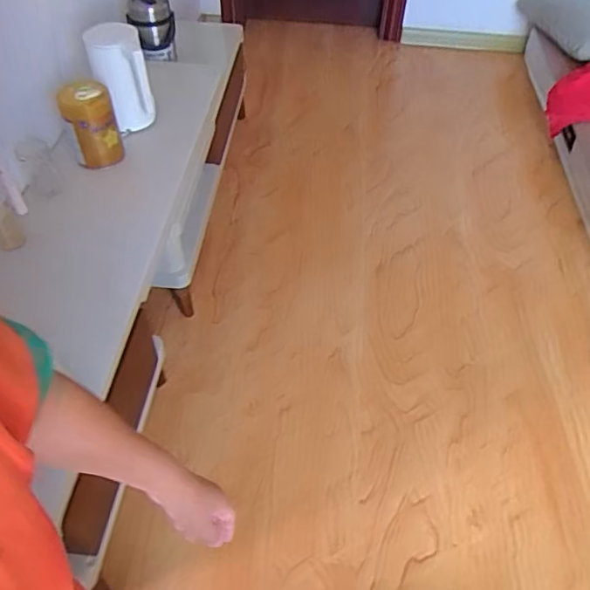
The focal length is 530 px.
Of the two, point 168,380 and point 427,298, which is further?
point 427,298

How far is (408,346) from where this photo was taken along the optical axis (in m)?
1.599

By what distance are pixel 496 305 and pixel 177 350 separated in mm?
1023

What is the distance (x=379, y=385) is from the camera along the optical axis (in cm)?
151.2

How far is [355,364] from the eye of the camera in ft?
5.050

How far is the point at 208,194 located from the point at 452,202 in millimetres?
943

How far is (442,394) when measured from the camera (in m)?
1.521

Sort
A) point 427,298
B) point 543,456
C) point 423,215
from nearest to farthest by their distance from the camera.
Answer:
point 543,456, point 427,298, point 423,215

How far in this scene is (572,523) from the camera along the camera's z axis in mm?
1290

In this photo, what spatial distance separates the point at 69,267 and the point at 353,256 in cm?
91.4

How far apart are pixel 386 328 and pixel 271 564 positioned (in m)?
0.730

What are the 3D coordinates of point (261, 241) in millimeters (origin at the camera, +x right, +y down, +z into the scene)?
(-119, -190, 1892)

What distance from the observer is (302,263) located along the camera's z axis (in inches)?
72.53

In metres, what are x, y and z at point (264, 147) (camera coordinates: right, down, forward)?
(-0.122, -0.597, 2.169)

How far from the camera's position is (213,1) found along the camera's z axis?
259.9 centimetres

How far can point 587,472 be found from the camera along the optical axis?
4.517 ft

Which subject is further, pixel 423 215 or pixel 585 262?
pixel 423 215

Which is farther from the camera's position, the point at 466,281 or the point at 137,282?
the point at 466,281

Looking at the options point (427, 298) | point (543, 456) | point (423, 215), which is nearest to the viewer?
point (543, 456)

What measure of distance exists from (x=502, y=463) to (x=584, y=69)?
169.7 centimetres

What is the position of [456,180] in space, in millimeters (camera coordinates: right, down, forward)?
(640, -456, 2124)

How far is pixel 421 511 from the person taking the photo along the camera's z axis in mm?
1315

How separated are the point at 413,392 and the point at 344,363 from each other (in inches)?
8.26
